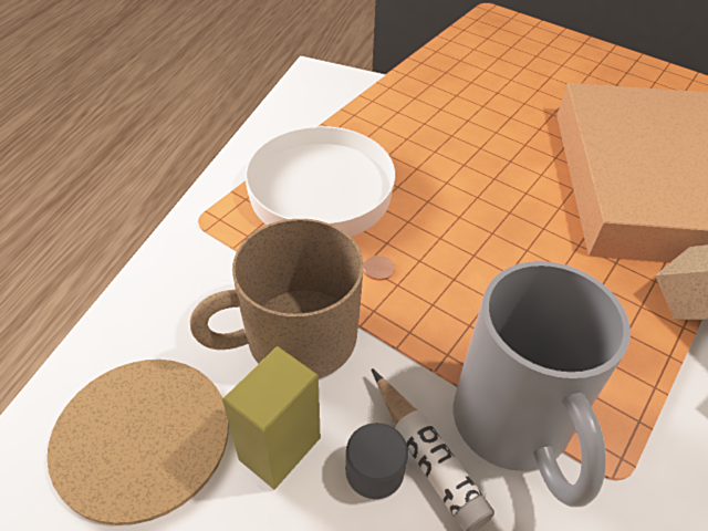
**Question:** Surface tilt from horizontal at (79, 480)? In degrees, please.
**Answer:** 0

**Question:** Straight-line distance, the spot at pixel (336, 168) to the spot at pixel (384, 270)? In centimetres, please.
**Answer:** 11.0

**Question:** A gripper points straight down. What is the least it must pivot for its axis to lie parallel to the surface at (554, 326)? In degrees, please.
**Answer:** 0

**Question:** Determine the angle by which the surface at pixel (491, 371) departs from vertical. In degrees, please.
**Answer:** 0

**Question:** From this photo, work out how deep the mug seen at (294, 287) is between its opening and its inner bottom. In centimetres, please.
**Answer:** 6.3

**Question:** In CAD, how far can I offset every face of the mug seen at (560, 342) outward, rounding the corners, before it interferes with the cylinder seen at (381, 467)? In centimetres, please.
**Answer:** 3.6

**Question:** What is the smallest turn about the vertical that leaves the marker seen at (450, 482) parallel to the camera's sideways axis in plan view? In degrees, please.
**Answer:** 59

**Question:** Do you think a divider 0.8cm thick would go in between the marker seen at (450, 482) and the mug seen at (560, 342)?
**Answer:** Yes

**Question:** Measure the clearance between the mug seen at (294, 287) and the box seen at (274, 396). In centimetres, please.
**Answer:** 1.8

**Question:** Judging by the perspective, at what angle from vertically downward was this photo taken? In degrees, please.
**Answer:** 42

